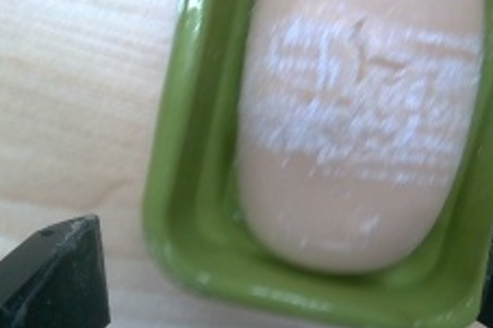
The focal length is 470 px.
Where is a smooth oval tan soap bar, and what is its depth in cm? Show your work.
Pixel: (365, 38)
Opposite edges: (239, 111), (467, 122)
Span in pixels = √((467 − 239)² + (122 − 111)²) = 228 px
Physical span ≈ 5.4 cm
Distance from the camera = focal length × physical span ÷ span in pixels = 470 × 5.4 ÷ 228 = 11.1 cm
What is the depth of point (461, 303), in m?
0.118
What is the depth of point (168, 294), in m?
0.154
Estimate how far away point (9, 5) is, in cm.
13.8
